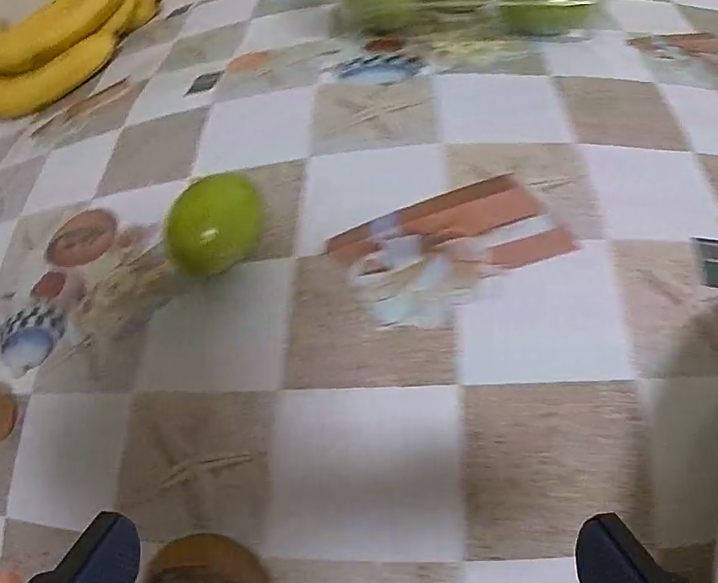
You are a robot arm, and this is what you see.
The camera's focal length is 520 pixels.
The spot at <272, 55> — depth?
32.3 centimetres
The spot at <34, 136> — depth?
34.7 centimetres
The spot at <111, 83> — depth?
36.1 centimetres
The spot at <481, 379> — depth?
17.8 centimetres
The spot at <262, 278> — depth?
22.0 centimetres
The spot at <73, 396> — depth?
20.7 centimetres
